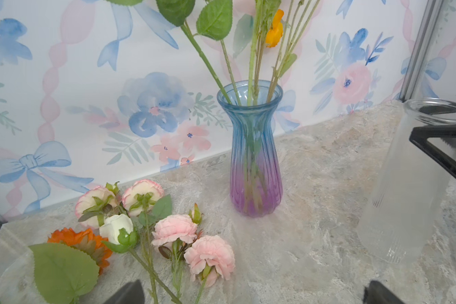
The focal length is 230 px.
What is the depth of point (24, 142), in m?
0.461
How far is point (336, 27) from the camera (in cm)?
60.3
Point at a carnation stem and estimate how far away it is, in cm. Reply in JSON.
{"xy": [147, 266], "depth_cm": 37.5}
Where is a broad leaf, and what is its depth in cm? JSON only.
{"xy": [64, 268], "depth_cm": 32.3}
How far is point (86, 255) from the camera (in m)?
0.334
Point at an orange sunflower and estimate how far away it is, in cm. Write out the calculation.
Pixel: (85, 241)
Endpoints: (61, 230), (106, 258)
Apparent size = sqrt((106 - 61)^2 + (258 - 230)^2) = 53 px
Actual size ≈ 8.0 cm
Depth = focal length * actual size / apparent size = 230 * 8.0 / 53 = 34.7 cm
